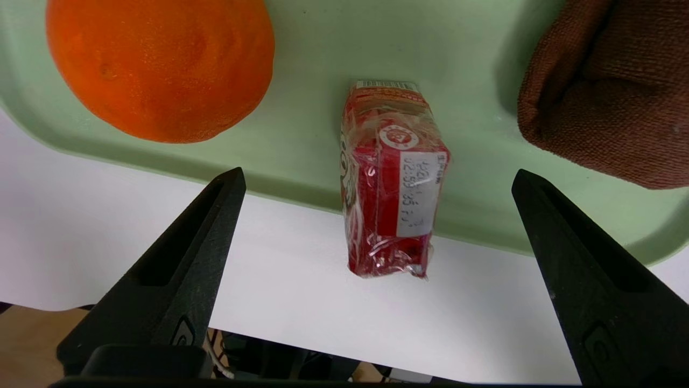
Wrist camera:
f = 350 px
Measured from the camera, pixel (67, 149) is 8.0 inches away.
Measured from the camera, pixel (363, 328) is 10.2 inches away.
Measured from the camera, pixel (616, 66) is 4.7 inches away.
Measured from the camera, pixel (97, 158) is 7.9 inches away.
Measured from the camera, pixel (576, 300) is 3.2 inches away.
Measured from the camera, pixel (81, 74) is 4.4 inches away.
The estimated distance from pixel (363, 328) to pixel (50, 281) is 9.7 inches.
